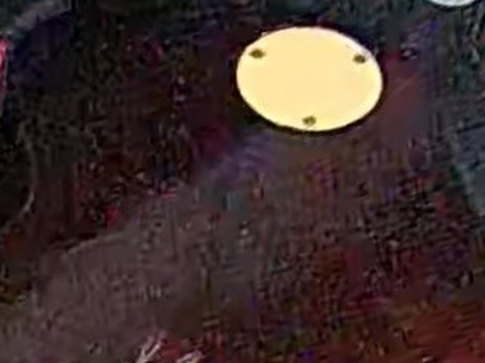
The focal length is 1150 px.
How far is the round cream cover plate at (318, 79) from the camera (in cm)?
41.9
